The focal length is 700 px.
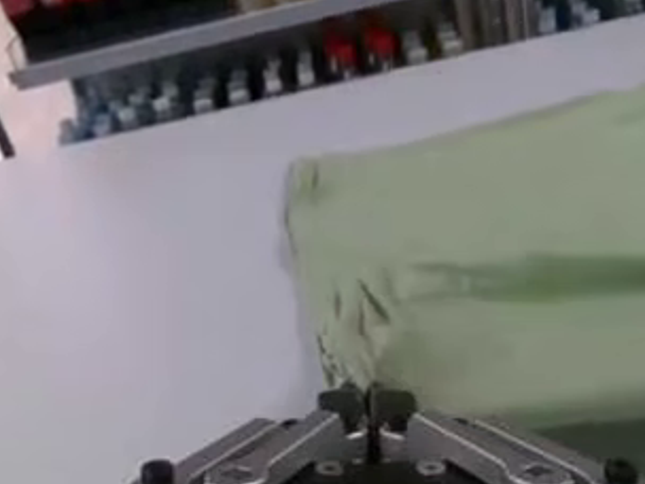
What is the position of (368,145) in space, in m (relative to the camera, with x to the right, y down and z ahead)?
(0.035, -0.073, 0.532)

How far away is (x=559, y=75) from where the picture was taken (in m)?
0.562

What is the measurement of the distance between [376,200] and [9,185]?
369mm

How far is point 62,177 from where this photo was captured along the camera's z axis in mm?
616

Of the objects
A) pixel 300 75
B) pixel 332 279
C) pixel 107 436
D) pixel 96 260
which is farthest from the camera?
pixel 300 75

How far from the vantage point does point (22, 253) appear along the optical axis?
20.21 inches

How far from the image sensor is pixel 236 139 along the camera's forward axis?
23.71 inches

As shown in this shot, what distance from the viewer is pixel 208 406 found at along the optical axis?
1.105ft

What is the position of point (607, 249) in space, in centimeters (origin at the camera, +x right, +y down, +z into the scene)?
(14.5, 0.4, 35.5)

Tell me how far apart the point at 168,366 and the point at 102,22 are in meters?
1.119

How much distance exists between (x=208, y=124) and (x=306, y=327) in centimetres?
33.0

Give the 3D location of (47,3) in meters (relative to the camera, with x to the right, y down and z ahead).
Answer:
(-0.510, -0.442, 1.286)

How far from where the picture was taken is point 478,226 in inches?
15.66

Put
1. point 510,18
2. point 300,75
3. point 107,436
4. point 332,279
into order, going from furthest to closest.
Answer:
point 300,75, point 510,18, point 332,279, point 107,436

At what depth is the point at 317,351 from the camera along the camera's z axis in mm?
353

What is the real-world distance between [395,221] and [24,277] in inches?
10.22

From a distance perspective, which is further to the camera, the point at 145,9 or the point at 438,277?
the point at 145,9

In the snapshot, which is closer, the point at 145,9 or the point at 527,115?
the point at 527,115

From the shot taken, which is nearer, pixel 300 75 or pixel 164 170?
pixel 164 170

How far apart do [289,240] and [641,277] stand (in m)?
0.207

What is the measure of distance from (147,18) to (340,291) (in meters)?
1.108

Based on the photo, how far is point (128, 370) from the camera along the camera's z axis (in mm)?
373

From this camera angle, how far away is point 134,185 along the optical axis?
1.853 feet
